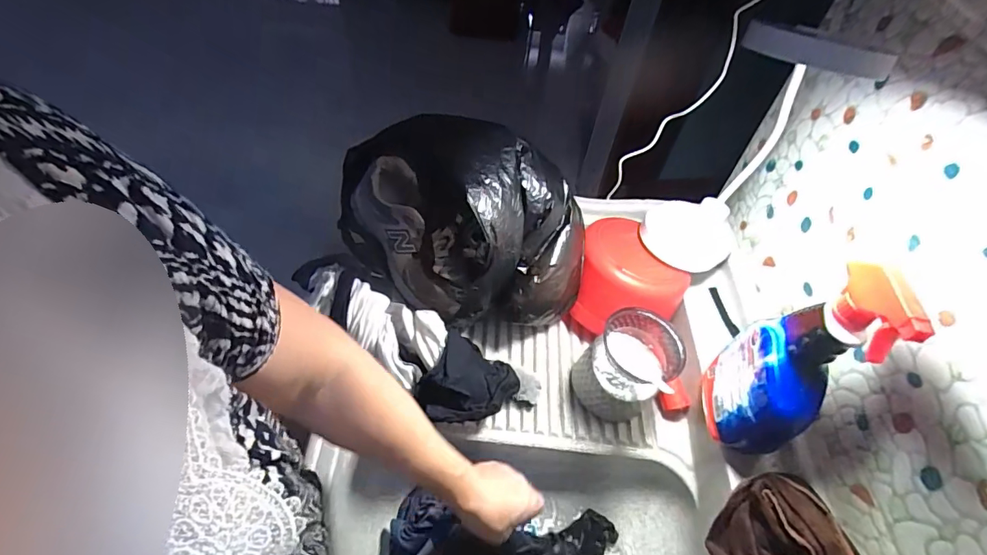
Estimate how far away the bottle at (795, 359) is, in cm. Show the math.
Opposite edges: (707, 429), (908, 281)
Physical span ≈ 25.3 cm
Apparent span = sqrt((908 - 707)^2 + (429 - 281)^2) = 250 px
Focal length ≈ 480 px
Distance = focal length * physical span / apparent span = 480 * 25.3 / 250 = 48.6 cm
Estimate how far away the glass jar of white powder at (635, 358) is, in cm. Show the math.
Opposite edges: (572, 365), (684, 364)
Physical span ≈ 14.8 cm
Apparent span = sqrt((684 - 572)^2 + (365 - 364)^2) = 112 px
Distance = focal length * physical span / apparent span = 480 * 14.8 / 112 = 63.4 cm
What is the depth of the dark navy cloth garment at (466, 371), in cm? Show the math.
Opposite edges: (444, 347), (517, 392)
Physical span ≈ 10.3 cm
Apparent span = sqrt((517 - 444)^2 + (392 - 347)^2) = 86 px
Distance = focal length * physical span / apparent span = 480 * 10.3 / 86 = 57.5 cm
